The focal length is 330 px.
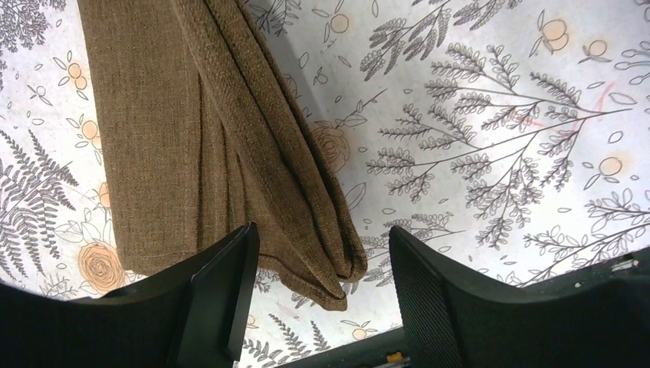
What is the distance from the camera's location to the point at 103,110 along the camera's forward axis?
189mm

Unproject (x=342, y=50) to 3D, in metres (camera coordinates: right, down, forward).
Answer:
(0.008, -0.071, 0.169)

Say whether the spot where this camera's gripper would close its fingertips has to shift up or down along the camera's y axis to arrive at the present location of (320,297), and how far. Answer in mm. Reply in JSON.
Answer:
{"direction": "down", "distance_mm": 45}

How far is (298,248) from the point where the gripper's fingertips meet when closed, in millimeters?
25

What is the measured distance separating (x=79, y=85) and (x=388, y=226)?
21.2 centimetres

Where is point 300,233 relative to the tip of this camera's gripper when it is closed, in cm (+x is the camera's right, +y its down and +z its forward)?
(-1.1, 0.4, 1.7)

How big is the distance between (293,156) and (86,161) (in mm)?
155

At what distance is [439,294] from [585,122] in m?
0.13

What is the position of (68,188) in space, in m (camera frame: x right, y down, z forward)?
(-0.179, 0.001, 0.227)

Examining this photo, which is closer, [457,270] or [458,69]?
[457,270]

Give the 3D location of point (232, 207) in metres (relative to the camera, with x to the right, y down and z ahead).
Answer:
(-0.055, 0.012, 0.192)

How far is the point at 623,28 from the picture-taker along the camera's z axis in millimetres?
143

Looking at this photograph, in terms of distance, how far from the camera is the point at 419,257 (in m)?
0.10

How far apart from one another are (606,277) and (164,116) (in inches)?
9.92

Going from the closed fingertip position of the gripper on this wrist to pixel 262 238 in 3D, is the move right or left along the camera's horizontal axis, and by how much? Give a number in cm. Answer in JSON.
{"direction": "left", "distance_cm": 3.6}

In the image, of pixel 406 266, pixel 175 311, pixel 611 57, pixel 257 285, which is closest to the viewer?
pixel 175 311

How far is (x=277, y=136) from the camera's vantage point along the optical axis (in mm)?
159

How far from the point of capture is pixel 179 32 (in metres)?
0.17

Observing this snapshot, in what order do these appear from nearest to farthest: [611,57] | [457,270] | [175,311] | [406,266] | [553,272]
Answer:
[175,311] < [457,270] < [406,266] < [611,57] < [553,272]

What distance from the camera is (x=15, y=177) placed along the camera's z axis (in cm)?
23.4

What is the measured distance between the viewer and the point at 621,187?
157mm

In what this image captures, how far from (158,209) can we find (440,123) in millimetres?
167

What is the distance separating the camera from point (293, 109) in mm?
167

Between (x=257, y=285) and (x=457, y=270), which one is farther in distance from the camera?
(x=257, y=285)

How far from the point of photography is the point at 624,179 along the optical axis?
15.6cm

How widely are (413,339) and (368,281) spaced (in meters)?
0.09

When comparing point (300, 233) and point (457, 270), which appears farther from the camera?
point (300, 233)
